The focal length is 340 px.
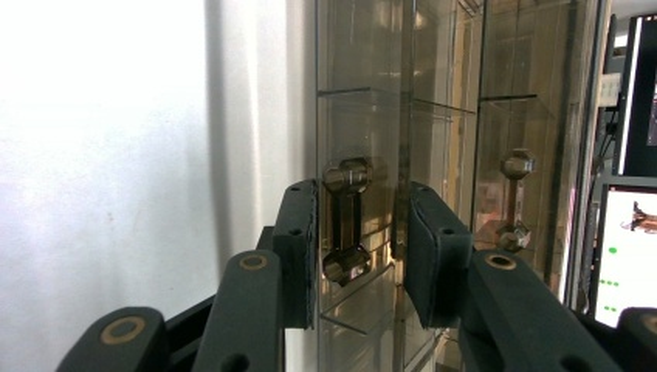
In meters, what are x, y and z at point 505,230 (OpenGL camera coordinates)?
(0.061, -0.015, -0.115)

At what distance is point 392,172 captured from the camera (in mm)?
92

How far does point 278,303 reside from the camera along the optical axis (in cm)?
5.8

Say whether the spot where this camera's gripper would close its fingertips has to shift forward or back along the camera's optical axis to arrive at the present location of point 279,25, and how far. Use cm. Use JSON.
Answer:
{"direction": "forward", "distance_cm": 2.5}

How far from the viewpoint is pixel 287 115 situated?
14.5 centimetres

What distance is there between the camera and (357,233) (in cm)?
9.6

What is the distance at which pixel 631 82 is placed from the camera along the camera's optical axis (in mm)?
1042

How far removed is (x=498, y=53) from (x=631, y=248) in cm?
134.8

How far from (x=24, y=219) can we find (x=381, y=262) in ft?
0.29

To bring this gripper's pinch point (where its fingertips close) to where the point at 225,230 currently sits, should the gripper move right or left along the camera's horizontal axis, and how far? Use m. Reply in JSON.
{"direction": "left", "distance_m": 0.047}

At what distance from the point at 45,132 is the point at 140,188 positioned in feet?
0.09

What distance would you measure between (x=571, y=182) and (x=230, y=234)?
0.392 ft

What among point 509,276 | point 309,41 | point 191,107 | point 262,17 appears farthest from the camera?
point 309,41

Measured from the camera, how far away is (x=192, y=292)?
0.381 ft

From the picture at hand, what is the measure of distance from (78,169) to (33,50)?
2.9 centimetres

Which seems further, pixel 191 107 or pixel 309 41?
pixel 309 41

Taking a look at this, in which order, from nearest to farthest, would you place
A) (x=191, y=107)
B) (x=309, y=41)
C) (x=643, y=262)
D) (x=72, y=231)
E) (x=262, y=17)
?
(x=72, y=231) → (x=191, y=107) → (x=262, y=17) → (x=309, y=41) → (x=643, y=262)

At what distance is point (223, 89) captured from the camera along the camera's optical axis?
119 millimetres

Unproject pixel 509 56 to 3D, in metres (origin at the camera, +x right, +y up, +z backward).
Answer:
(0.063, 0.045, -0.117)

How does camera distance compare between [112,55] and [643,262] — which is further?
[643,262]

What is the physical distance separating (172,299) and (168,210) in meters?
0.03

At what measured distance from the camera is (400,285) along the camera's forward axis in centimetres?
9.3

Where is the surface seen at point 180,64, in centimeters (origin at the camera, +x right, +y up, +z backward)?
(-4.6, 3.8, -10.6)

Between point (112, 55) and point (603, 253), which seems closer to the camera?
point (112, 55)

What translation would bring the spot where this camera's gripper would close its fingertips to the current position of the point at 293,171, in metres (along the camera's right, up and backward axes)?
(-0.024, 0.013, -0.039)

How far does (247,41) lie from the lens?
125 millimetres

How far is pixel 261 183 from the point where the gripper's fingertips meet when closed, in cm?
4.4
